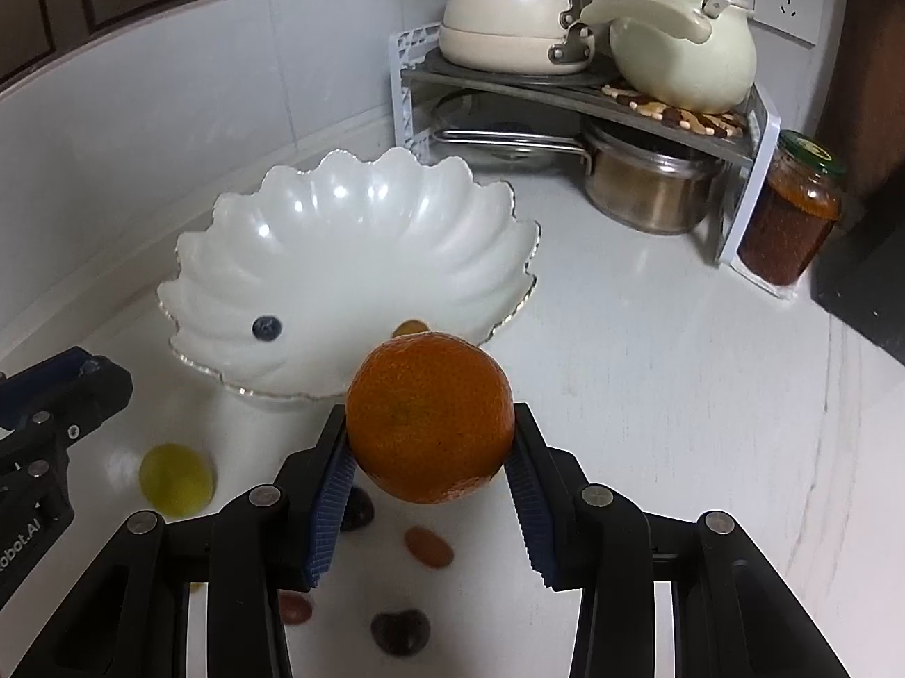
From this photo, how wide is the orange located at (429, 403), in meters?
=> Roughly 0.039 meters.
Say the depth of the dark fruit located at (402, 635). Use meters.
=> It's 0.156 meters away.
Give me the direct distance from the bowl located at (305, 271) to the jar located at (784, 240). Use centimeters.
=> Approximately 45.1 centimeters.
